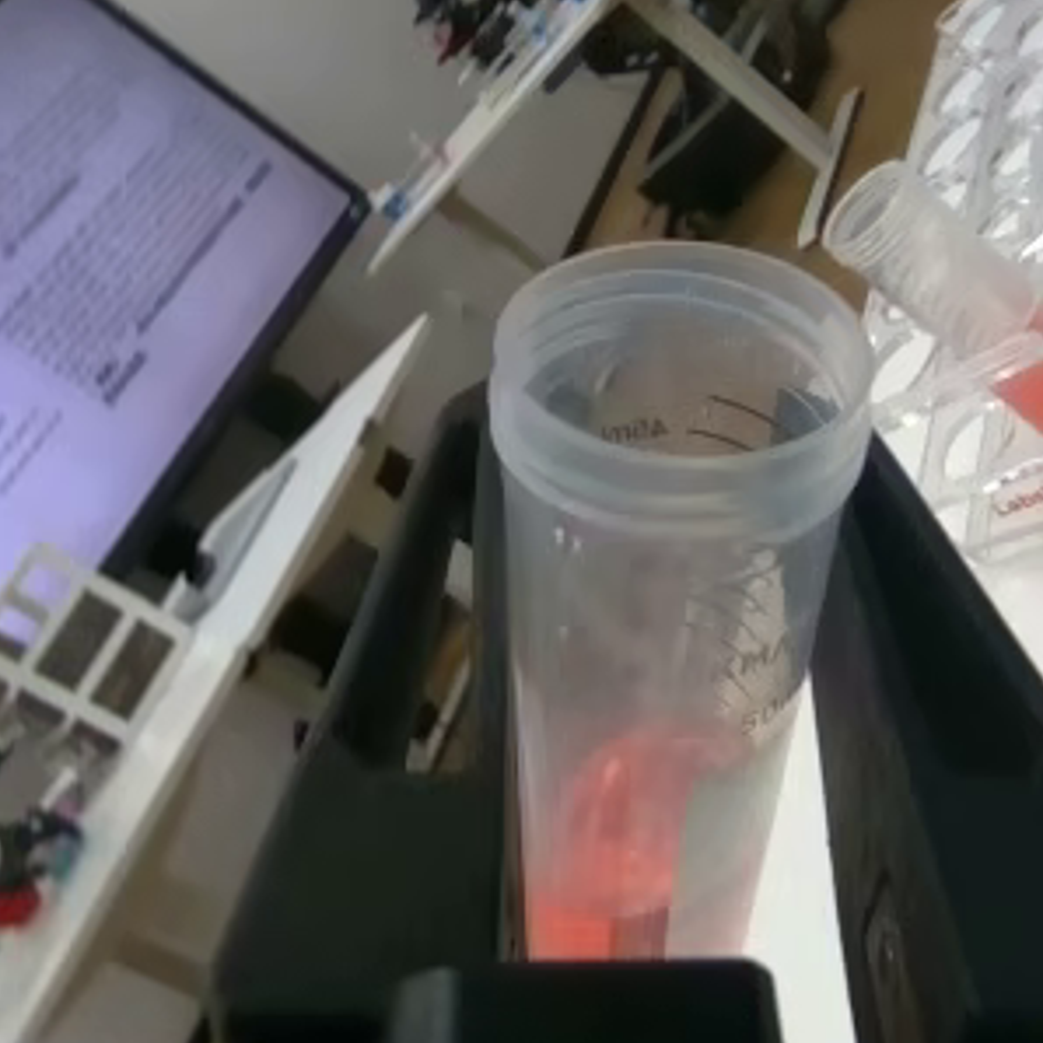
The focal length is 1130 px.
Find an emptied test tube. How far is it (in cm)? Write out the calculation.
Position in the image: (897, 232)
Opposite edges: (942, 344), (1013, 267)
Span in pixels = √((1013 − 942)² + (344 − 267)²) = 105 px
Real span ≈ 2.9 cm
Depth = focal length × real span / span in pixels = 1130 × 2.9 / 105 = 31.2 cm
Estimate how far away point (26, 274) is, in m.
2.876
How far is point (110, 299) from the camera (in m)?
2.974
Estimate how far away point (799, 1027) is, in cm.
32.6
